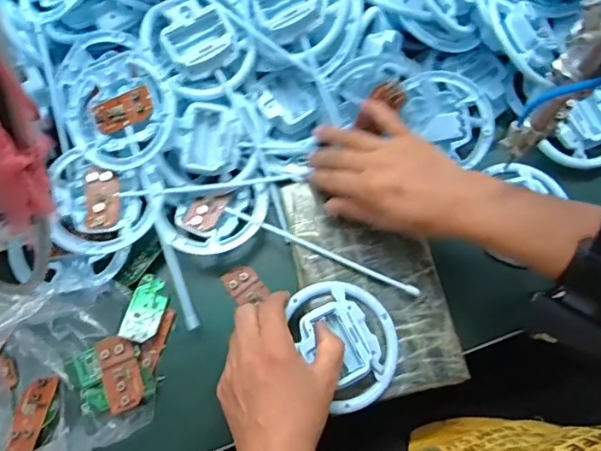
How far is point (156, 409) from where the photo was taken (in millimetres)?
434

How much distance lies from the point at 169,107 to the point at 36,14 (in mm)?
165

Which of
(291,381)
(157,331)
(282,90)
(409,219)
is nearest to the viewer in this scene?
(291,381)

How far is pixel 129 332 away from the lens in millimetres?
430

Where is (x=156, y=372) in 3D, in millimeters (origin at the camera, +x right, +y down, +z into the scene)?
(-125, 127, 434)

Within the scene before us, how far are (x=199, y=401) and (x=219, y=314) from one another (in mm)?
77

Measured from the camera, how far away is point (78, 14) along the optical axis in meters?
0.474

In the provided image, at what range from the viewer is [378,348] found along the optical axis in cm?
42.2

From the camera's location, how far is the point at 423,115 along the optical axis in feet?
1.486

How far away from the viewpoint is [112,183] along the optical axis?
45.2cm

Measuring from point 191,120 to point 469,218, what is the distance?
0.255m

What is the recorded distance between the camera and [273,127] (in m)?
0.485

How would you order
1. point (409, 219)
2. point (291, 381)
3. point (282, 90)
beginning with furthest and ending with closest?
point (282, 90)
point (409, 219)
point (291, 381)

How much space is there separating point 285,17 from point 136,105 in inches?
6.20

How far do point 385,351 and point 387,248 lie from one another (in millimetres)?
91

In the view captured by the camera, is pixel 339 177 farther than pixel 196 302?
No

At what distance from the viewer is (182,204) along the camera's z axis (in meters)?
0.472

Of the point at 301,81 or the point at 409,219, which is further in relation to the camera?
the point at 301,81

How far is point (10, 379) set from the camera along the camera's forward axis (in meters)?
0.425

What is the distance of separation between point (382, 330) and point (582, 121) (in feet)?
0.958

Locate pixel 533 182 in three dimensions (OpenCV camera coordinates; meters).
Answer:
(0.234, -0.044, 0.501)

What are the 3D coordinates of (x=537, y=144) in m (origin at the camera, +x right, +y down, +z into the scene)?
(0.244, -0.084, 0.511)

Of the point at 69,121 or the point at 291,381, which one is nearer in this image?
the point at 291,381
